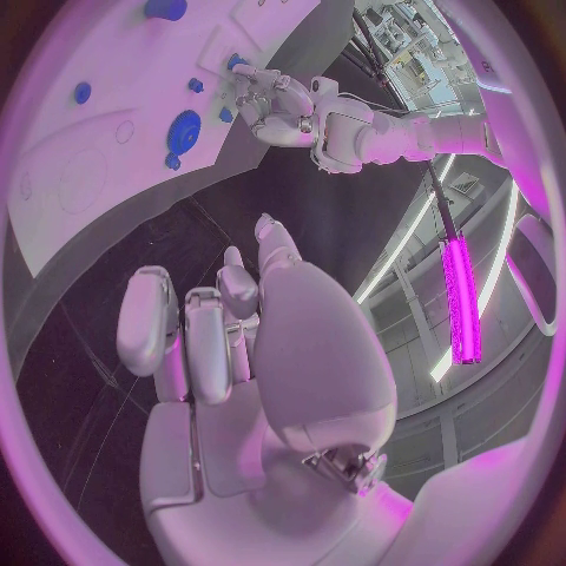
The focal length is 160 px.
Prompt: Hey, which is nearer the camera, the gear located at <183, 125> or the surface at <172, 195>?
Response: It looks like the gear located at <183, 125> is nearer.

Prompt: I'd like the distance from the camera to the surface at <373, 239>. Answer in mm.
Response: Estimated at 1191mm.

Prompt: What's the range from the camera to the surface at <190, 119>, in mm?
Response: 165mm, roughly.

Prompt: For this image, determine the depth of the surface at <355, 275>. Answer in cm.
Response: 132.2cm from the camera.

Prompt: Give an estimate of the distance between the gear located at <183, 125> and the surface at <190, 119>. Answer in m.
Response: My estimate is 0.013m.

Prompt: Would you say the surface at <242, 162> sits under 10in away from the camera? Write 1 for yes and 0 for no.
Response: 0

